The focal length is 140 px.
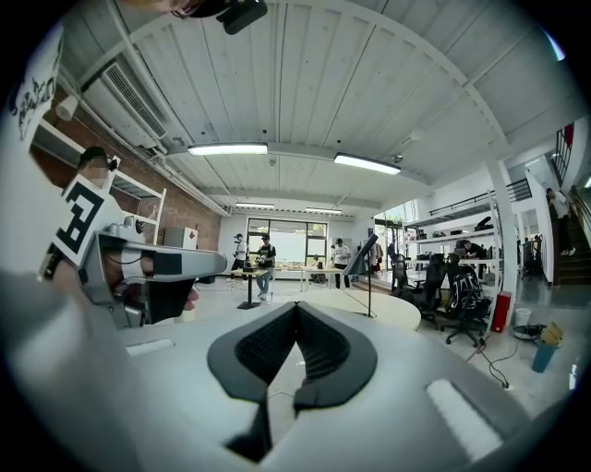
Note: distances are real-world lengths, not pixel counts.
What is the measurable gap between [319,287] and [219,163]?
363.2 cm

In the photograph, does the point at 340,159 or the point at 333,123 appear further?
the point at 340,159

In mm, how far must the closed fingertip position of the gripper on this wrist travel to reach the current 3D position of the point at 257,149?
1756

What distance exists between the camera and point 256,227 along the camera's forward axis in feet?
13.987

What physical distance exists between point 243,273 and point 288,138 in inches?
80.00

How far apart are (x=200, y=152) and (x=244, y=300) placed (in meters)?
2.500

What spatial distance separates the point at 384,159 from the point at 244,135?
208.1 cm

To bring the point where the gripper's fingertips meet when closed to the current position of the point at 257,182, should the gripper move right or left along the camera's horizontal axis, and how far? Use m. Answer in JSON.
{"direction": "left", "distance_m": 0.918}

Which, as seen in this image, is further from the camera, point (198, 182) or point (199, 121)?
point (198, 182)

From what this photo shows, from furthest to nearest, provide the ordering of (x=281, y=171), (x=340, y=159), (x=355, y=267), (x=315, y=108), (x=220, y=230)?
1. (x=220, y=230)
2. (x=281, y=171)
3. (x=340, y=159)
4. (x=315, y=108)
5. (x=355, y=267)

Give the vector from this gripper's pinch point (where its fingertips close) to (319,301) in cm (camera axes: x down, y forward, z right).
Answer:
(39.9, 79.9, 14.7)

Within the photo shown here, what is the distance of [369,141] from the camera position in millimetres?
1529

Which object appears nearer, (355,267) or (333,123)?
(355,267)

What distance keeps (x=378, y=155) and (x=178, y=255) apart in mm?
2431

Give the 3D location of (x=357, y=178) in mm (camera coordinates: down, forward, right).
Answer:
(-1136, 2501, 1135)

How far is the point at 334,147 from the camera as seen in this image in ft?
5.660

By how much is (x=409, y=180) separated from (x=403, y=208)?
262.1cm

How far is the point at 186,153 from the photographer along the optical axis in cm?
154.6

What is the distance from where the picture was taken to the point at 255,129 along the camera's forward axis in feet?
4.727

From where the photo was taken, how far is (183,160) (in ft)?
6.184

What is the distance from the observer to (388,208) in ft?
10.867

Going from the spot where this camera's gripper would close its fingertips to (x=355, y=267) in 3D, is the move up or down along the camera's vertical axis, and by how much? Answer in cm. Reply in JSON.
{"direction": "down", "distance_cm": 11.4}

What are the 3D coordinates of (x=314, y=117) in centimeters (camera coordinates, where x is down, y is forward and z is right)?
(-132.8, 127.8, 16.5)

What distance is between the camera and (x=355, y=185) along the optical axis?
2.798 metres

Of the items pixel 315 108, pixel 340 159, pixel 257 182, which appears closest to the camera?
pixel 315 108

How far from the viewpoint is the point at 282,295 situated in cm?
284.2

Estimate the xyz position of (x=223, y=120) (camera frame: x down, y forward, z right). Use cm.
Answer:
(-136.6, 123.9, -89.8)
